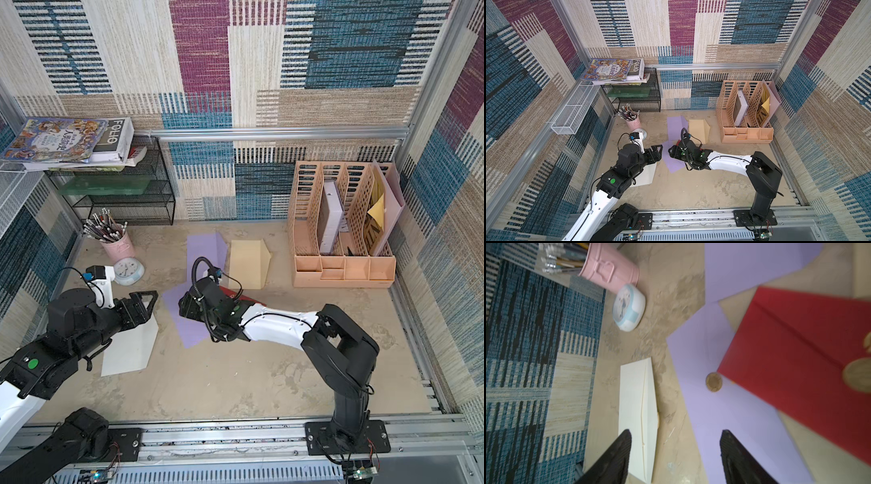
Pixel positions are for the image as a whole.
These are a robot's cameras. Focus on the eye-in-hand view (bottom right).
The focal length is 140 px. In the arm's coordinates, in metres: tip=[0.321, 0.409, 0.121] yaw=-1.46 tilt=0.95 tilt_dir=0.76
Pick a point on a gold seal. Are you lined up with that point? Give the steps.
Gold seal: at (713, 381)
Spot straight below the gripper: (728, 422)
Offset right in the picture ~ -0.016 m
Offset up in the picture ~ 0.047 m
Picture right, in the arm's axes = (cos(yaw), sin(yaw)) = (cos(-1.46), sin(-1.46)) = (0.111, -0.994)
Picture up, in the arm's axes = (-sin(yaw), cos(yaw)) = (0.994, 0.111)
Move = offset right * picture right + offset up * picture up = -0.016 * (0.111, -0.994) + 0.047 * (0.994, 0.111) = (0.045, 0.021) m
Goal = tip + move = (0.321, 0.409) + (0.045, 0.021) = (0.366, 0.430) m
Distance to move = sqrt(0.045**2 + 0.021**2) = 0.050 m
Lined up (within 0.02 m)? 0.050 >= 0.02, so no
